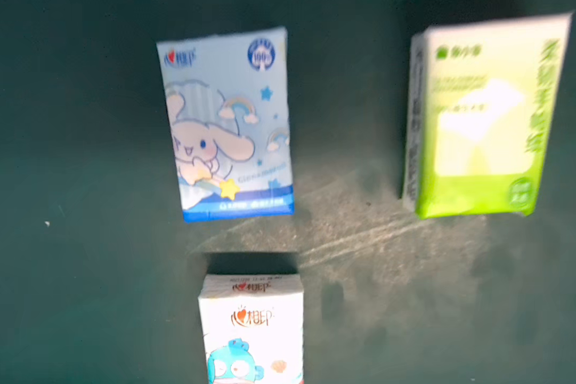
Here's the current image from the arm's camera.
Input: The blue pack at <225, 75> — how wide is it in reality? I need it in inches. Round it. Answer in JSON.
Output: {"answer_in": 2}
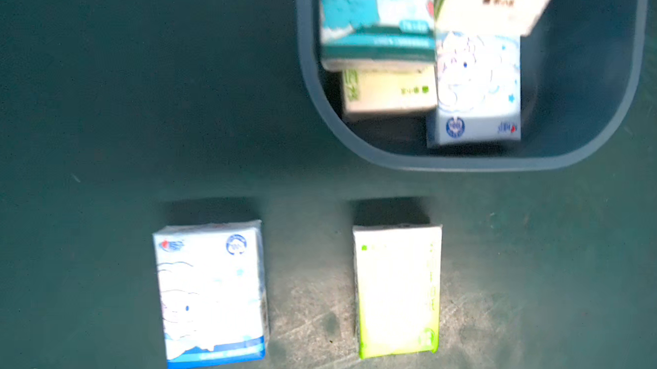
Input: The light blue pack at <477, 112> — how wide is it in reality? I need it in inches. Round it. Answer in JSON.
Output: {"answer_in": 2}
